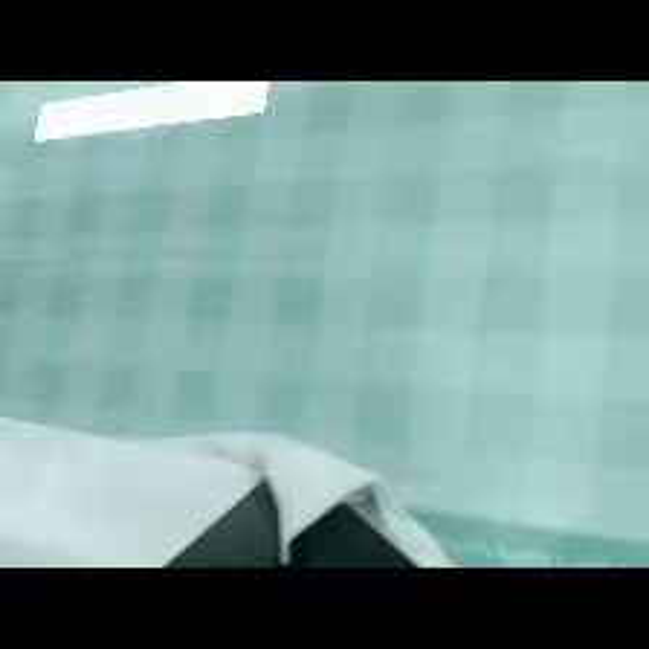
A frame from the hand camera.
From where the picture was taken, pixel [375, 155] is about 48 centimeters away.
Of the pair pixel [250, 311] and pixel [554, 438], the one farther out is pixel [250, 311].
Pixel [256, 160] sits 53 centimeters from the camera.
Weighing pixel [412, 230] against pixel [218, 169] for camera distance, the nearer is pixel [412, 230].
